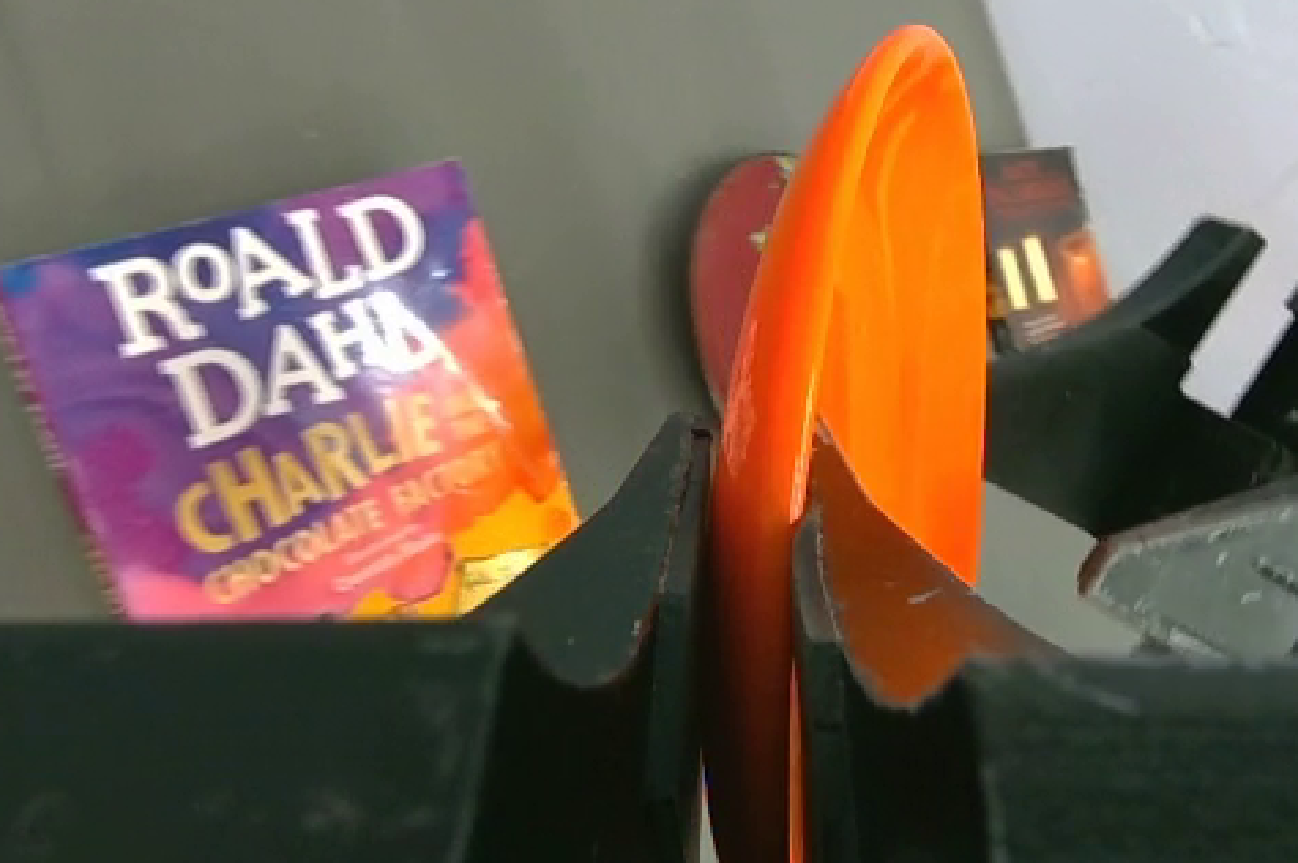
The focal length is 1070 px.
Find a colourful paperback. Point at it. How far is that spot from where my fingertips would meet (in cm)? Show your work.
Where the fingertips would meet: at (745, 437), depth ~ 14.9 cm
Colourful paperback: at (282, 391), depth ~ 28.6 cm
Ahead = object depth - fingertip depth = 28.6 - 14.9 = 13.7 cm
Right of the fingertips ~ -12.4 cm
Down from the fingertips ~ 0.6 cm
Total distance = sqrt(ahead**2 + right**2 + down**2) = sqrt(13.7**2 + (-12.4)**2 + 0.6**2) = 18.5 cm
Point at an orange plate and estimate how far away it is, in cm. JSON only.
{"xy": [908, 391], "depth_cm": 21.6}
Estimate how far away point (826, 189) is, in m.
0.122
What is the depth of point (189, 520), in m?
0.263
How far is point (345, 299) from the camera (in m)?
0.303
